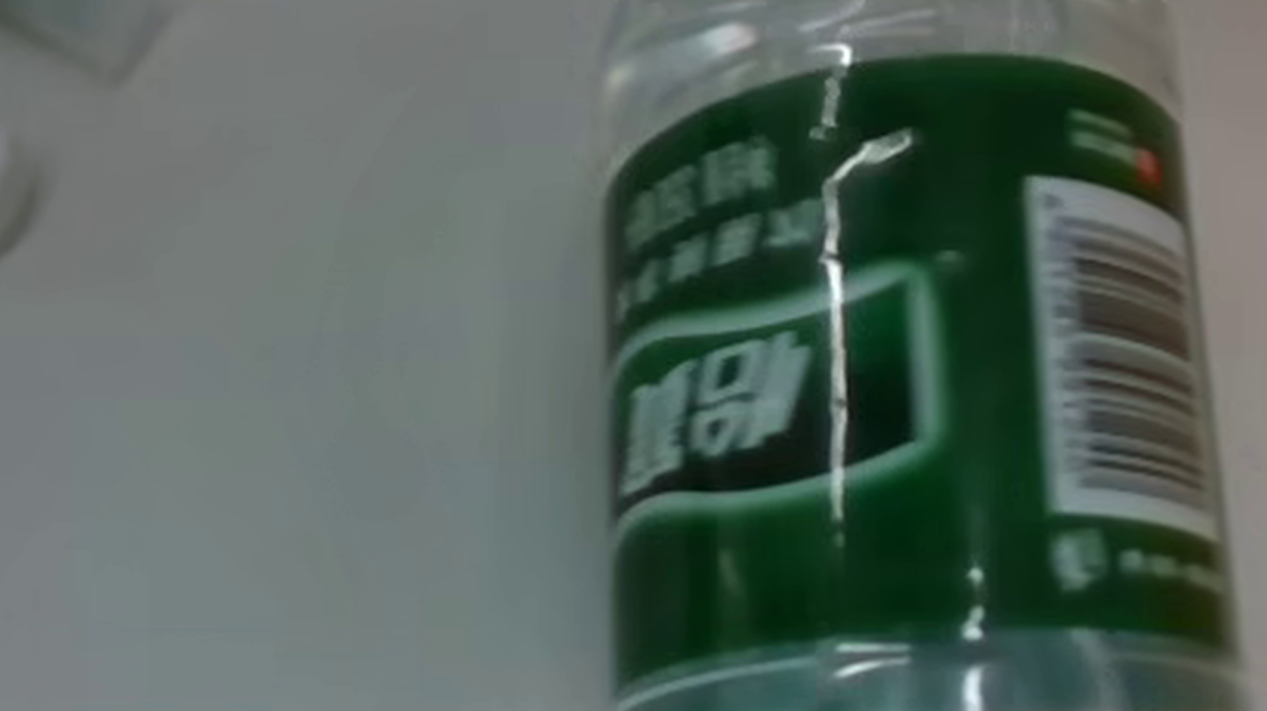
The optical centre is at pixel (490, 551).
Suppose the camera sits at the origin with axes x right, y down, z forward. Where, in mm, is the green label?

(37, -13, 164)

